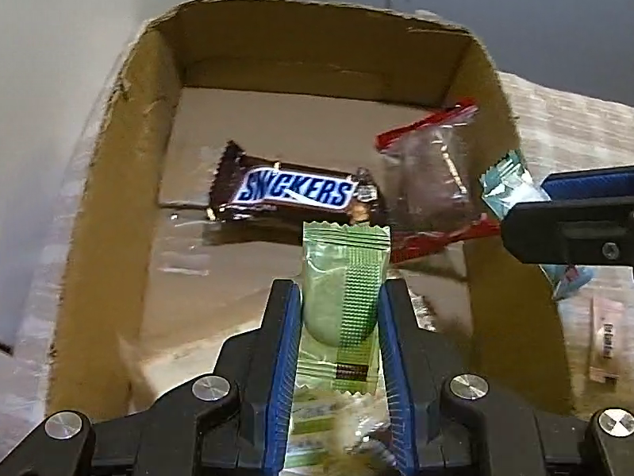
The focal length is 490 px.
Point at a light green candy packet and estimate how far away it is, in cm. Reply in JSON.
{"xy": [345, 297], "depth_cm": 11.8}
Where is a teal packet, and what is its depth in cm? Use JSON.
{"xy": [508, 182], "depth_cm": 14.6}
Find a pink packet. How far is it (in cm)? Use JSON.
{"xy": [607, 333], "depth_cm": 22.0}
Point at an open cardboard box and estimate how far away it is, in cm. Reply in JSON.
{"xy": [95, 198], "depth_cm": 16.0}
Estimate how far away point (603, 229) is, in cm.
10.8
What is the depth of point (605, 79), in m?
0.787
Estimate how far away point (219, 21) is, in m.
0.231
